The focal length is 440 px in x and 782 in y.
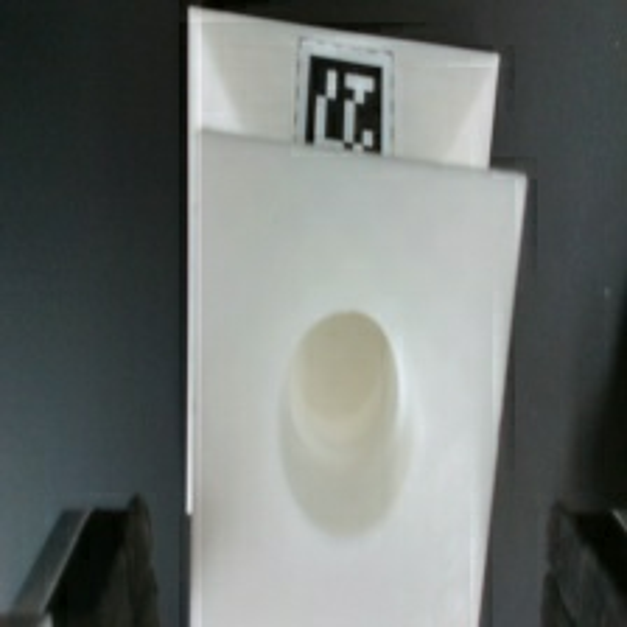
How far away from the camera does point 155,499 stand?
152mm

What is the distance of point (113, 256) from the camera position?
141mm

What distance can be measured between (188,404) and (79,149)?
5.6 centimetres

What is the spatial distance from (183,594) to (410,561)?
0.333ft

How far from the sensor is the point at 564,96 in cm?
13.5

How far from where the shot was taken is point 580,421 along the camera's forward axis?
5.91 inches

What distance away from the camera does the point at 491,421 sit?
84 millimetres

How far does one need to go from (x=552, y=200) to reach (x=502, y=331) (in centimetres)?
7.3

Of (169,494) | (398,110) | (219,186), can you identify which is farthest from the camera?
(169,494)

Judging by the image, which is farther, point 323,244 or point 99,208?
point 99,208

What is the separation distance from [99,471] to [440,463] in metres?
0.12

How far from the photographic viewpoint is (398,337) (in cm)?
8.1

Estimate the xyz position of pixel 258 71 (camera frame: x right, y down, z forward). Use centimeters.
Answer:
(-1.7, -3.9, 12.8)

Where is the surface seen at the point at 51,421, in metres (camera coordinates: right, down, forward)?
(-0.089, 0.021, 0.148)

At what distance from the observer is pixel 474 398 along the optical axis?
83 mm

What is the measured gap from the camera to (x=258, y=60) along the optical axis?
0.13 metres

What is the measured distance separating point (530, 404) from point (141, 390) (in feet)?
0.43

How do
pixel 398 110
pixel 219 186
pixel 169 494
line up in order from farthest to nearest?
pixel 169 494, pixel 398 110, pixel 219 186

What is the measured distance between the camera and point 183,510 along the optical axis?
15.3cm

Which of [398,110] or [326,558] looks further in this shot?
[398,110]

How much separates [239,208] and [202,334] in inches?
0.57

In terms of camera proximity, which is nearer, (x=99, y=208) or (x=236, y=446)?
(x=236, y=446)

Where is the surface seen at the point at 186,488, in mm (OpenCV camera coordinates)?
(-45, 35, 152)
